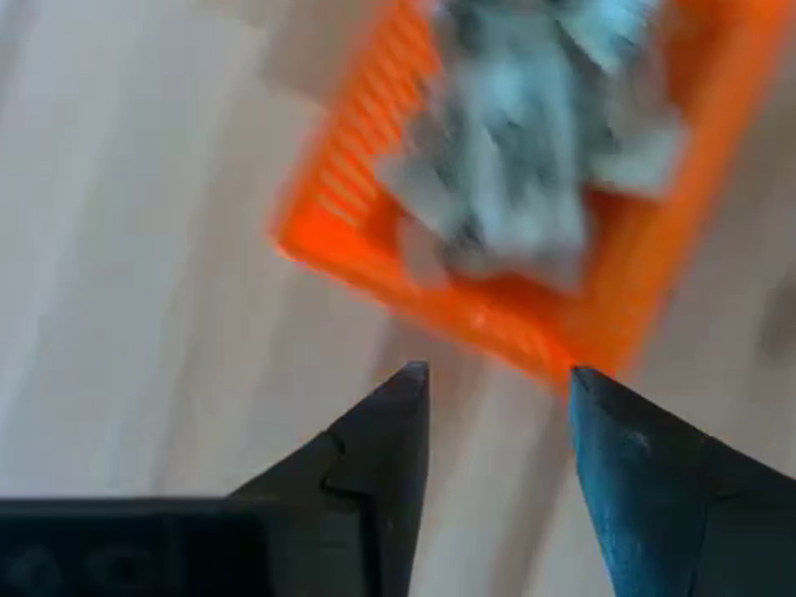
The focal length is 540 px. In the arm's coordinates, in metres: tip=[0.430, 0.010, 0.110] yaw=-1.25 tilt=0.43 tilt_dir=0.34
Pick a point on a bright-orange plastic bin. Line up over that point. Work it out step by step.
Bright-orange plastic bin: at (731, 24)
Where the gripper would land: (487, 370)
Error right in the image ≈ 0.086 m
Error up in the image ≈ 0.122 m
Image right, in the arm's axes = (cos(yaw), sin(yaw)) = (cos(-1.25), sin(-1.25)) = (0.315, -0.949)
Image up, in the arm's axes = (-sin(yaw), cos(yaw)) = (0.949, 0.315)
Move = error right × image right + error up × image up = 0.086 × (0.315, -0.949) + 0.122 × (0.949, 0.315) = (0.143, -0.043) m
Target = tip + move = (0.430, 0.010) + (0.143, -0.043) = (0.573, -0.033) m
Distance to move = √(0.143² + (-0.043)²) = 0.149 m
Lined up before moving (within 0.02 m)? 0.149 ≥ 0.02, so no
